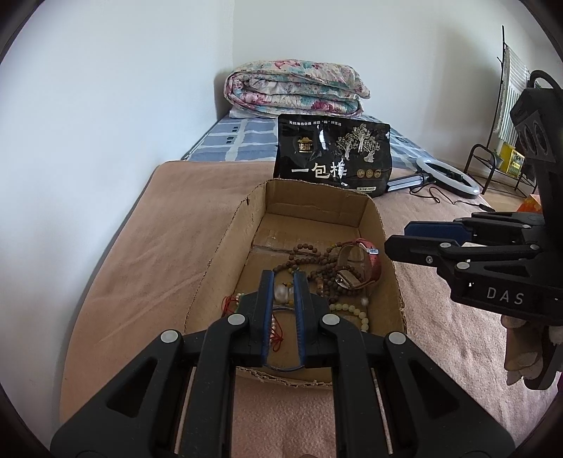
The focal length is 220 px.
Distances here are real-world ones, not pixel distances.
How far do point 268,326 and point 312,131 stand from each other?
33.7 cm

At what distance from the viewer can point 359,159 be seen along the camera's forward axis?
1.255 ft

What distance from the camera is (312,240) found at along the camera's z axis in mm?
303

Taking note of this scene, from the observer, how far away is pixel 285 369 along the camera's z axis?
0.163 meters

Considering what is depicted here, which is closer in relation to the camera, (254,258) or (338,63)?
(254,258)

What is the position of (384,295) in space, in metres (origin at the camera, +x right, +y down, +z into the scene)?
(0.103, 0.073, 0.191)

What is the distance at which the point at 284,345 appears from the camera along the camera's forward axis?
18.4cm

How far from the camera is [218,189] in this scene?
40.6 cm

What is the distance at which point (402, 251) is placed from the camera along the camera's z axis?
13.1 cm

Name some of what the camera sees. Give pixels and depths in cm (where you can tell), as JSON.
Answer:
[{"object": "open cardboard box", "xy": [225, 247], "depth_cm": 21.7}, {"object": "pale bead bracelet", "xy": [352, 310]}, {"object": "red strap", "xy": [373, 261], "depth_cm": 20.7}, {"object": "wire rack", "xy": [500, 166]}, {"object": "folded floral quilt", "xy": [296, 88], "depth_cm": 91.1}, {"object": "black snack bag", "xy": [334, 155], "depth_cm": 37.0}]

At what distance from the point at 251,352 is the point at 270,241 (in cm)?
22.8

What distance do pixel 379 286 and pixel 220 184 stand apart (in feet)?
1.128

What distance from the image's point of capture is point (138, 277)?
9.12 inches

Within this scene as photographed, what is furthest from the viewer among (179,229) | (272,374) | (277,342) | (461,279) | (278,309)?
(179,229)

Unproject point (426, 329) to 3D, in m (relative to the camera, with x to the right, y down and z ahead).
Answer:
(0.172, 0.128, 0.192)

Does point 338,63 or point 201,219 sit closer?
point 201,219

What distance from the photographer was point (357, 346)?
6.3 cm

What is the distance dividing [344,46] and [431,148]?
47.11 inches
